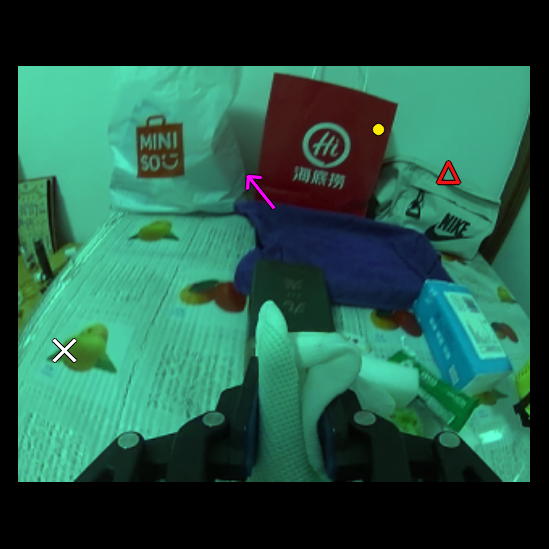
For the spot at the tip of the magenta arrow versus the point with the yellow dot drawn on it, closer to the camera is the point with the yellow dot drawn on it.
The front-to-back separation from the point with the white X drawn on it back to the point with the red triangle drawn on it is 37.2 centimetres.
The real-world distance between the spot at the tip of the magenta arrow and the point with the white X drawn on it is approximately 50.8 centimetres.
